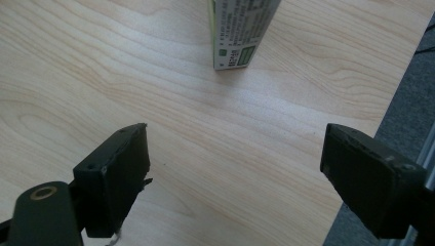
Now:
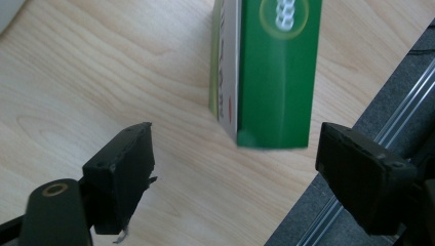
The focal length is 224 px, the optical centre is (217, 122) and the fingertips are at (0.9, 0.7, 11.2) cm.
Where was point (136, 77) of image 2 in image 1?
[126, 42]
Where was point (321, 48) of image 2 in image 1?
out of view
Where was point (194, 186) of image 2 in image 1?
[209, 171]
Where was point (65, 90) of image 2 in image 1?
[47, 66]
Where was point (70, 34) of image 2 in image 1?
[52, 5]
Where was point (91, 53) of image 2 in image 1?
[76, 22]
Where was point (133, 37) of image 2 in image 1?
[121, 0]
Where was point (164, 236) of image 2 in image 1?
[172, 241]
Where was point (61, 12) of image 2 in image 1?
out of view
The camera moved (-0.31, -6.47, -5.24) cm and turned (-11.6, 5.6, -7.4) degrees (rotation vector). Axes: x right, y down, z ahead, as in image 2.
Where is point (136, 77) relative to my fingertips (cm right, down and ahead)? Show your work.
Match in image 1: (126, 42)
Lens distortion: small
With the camera's turn undone = (126, 42) rotated by (11.6, -5.6, 7.4) degrees = (104, -34)
Disparity in y = -34 - 77 = -111 px
Pixels from centre = -34 - 122 = -156 px
Depth = (focal length * move down - pixels from centre * move ahead) / disparity = (224 * (-6.47) - (-156) * (-5.24)) / (-111) = (-1449.28 - 817.44) / (-111) = -2266.72 / (-111) = 20.4 cm
Right of the camera = (x - centre x) * depth / focal length = (136 - 217) * 20.4 / 224 = -7.4 cm
Down from the camera = (y - centre y) * depth / focal length = (77 - 122) * 20.4 / 224 = -4.1 cm
Offset = (right, down, depth) - fingertips = (-7.4, -4.1, 20.4) - (0.9, 0.7, 11.2) = (-8.3, -4.8, 9.2) cm
Between the fingers? no
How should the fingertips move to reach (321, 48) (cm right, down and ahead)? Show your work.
Match in image 1: out of view, so can't triangulate
Estimated depth: about 22.2 cm
Right of the camera: about 10.5 cm
Down from the camera: about -7.4 cm
Offset = (right, down, depth) - fingertips = (10.5, -7.4, 22.2) - (0.9, 0.7, 11.2) = (9.6, -8.1, 11.0) cm
Between the fingers? no
